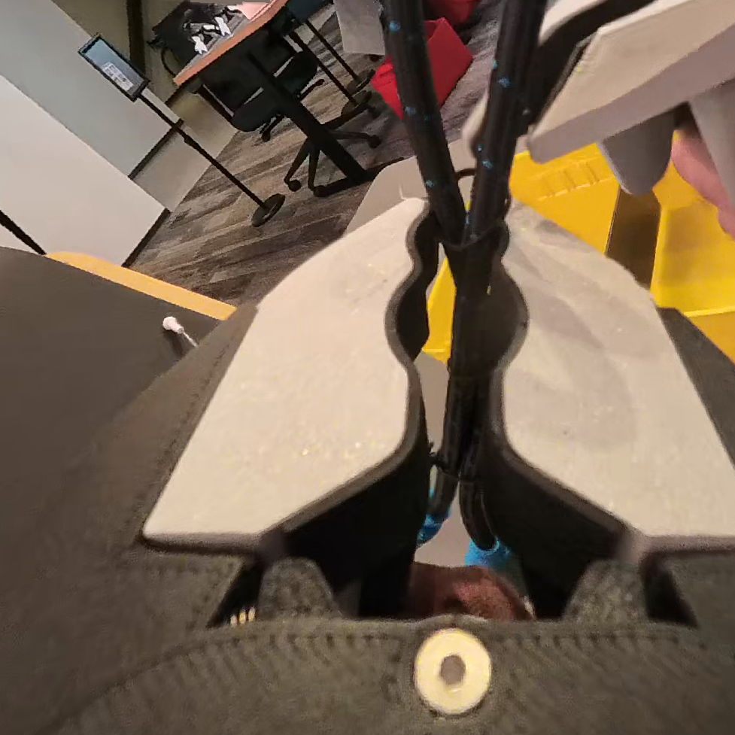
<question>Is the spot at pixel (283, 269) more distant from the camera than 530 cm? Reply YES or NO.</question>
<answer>NO</answer>
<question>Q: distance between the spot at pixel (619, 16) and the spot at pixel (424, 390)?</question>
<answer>~49.1 cm</answer>
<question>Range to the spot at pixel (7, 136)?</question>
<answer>~432.6 cm</answer>
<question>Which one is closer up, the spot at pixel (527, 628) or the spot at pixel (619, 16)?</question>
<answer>the spot at pixel (527, 628)</answer>
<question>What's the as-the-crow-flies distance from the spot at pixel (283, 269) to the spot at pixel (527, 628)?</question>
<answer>~292.3 cm</answer>
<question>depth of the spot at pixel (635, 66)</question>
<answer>~9.7 cm</answer>
